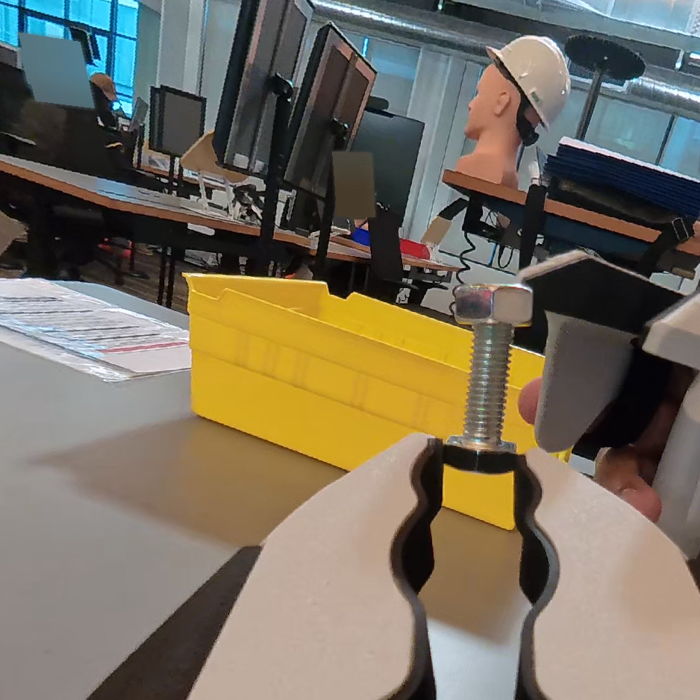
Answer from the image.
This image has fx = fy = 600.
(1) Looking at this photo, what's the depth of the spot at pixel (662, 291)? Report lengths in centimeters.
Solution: 16.5 cm
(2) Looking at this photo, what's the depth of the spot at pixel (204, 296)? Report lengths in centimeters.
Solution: 46.9 cm
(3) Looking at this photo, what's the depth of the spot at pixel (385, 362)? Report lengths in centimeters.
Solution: 41.4 cm
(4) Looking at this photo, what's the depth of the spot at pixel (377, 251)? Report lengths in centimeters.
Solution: 379.9 cm
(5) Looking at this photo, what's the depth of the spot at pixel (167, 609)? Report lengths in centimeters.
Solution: 26.5 cm
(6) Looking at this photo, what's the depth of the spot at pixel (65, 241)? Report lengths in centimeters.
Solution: 298.6 cm
